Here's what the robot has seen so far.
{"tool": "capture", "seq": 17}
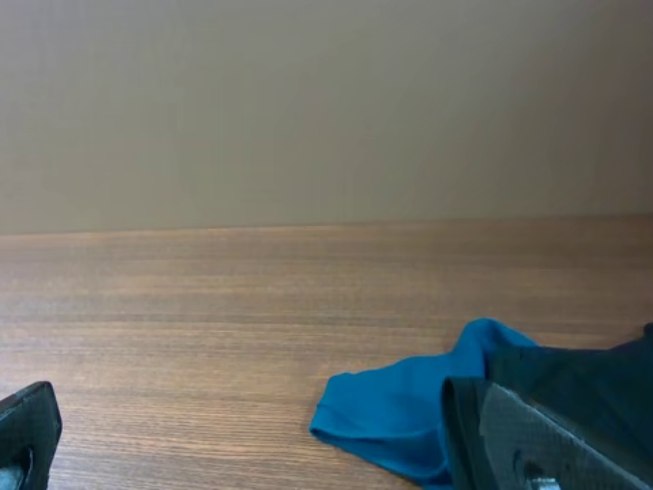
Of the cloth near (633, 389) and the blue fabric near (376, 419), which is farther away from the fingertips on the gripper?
the cloth
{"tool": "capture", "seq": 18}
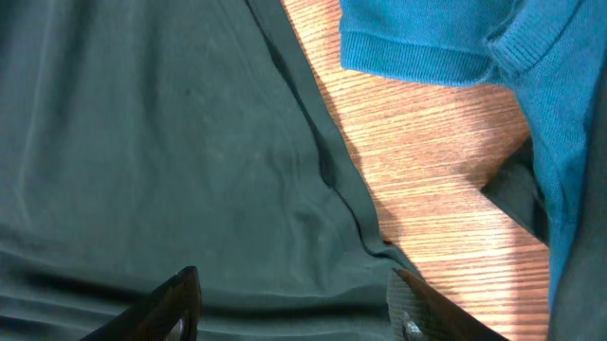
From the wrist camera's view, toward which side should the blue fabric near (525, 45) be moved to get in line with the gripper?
left
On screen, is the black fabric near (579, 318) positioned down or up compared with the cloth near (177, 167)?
down
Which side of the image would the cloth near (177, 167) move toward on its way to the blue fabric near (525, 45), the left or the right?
right
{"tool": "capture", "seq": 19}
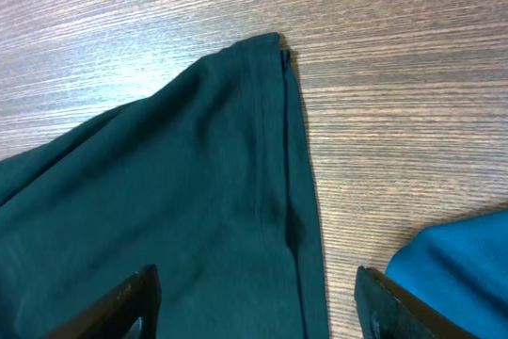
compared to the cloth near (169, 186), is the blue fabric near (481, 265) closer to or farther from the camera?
closer
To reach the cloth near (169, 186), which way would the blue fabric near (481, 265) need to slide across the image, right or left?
left
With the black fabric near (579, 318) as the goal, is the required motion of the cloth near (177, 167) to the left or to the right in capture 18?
right
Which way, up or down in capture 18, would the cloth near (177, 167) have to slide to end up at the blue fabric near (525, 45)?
up
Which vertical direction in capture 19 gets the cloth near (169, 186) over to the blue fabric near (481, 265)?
down
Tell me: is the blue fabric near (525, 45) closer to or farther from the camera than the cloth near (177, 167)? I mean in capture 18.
closer
